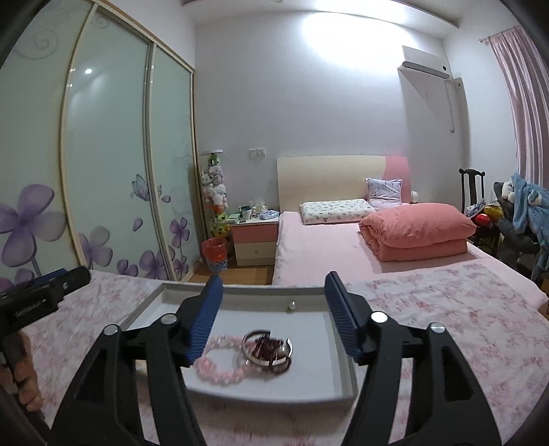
what is distance between the spot at (160, 77) and the spot at (124, 85)
[m]
=> Roughly 0.50 m.
Which is the closer of the two, the spot at (431, 158) or the spot at (160, 77)?
=> The spot at (160, 77).
what depth is the spot at (153, 153) at
[m]
=> Roughly 1.41 m.
What is the depth value of the spot at (124, 85), in m?
=> Roughly 0.96 m.
Quick one: depth of the spot at (170, 242), in m?
=> Roughly 1.64 m.
